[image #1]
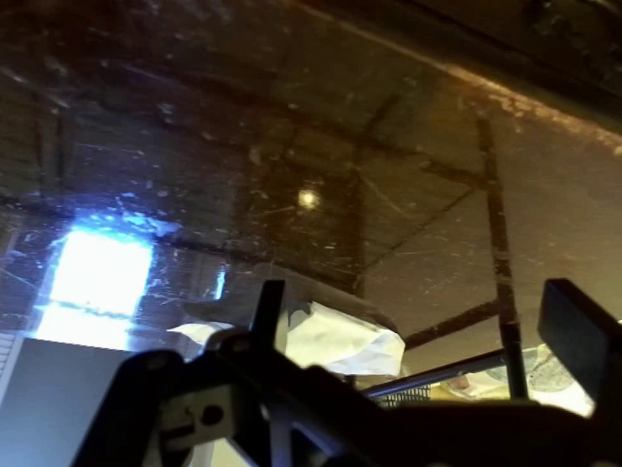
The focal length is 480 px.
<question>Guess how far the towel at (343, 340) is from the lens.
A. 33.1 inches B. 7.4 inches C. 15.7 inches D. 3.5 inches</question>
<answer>C.</answer>
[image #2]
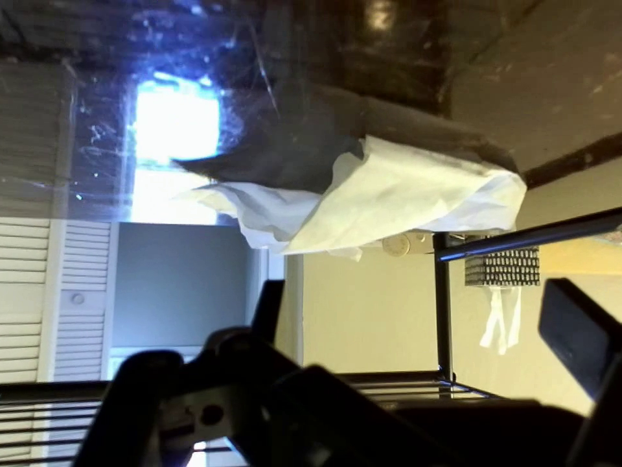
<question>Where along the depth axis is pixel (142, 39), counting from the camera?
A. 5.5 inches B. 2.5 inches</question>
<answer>A.</answer>
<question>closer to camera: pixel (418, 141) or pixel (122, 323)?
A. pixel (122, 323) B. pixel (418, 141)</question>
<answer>B.</answer>
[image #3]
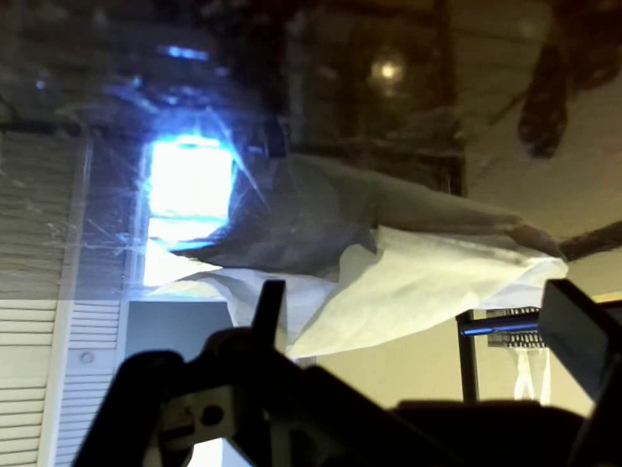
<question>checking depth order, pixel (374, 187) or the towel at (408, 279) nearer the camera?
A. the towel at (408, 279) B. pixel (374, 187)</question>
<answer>B.</answer>
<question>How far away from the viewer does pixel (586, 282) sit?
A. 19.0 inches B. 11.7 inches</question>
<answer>B.</answer>
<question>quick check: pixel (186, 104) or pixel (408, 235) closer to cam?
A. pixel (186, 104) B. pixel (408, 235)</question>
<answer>A.</answer>
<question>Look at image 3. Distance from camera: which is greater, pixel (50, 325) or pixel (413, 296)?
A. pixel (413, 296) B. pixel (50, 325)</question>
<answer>B.</answer>
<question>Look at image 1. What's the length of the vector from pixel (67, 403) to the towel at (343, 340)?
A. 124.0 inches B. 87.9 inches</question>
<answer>B.</answer>
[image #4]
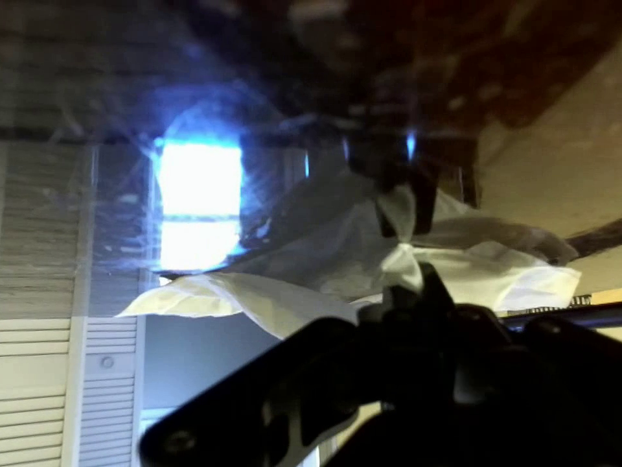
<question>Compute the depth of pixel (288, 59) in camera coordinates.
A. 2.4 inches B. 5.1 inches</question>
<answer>A.</answer>
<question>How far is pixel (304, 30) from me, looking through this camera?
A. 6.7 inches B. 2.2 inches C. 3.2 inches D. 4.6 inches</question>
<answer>B.</answer>
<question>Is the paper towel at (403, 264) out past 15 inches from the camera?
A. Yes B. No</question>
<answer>B.</answer>
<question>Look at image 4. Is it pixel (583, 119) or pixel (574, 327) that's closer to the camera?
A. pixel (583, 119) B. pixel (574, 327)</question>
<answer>A.</answer>
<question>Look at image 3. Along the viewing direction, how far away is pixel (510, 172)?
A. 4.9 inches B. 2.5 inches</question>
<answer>A.</answer>
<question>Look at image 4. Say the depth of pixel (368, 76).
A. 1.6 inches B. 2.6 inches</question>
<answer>B.</answer>
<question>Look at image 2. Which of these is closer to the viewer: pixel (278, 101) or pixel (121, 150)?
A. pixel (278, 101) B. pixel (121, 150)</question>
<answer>A.</answer>
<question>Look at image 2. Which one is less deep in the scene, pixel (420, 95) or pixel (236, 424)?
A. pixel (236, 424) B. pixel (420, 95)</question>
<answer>A.</answer>
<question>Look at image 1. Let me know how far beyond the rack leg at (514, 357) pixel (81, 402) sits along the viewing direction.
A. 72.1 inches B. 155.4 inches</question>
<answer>A.</answer>
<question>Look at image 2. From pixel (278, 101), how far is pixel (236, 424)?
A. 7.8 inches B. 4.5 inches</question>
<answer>B.</answer>
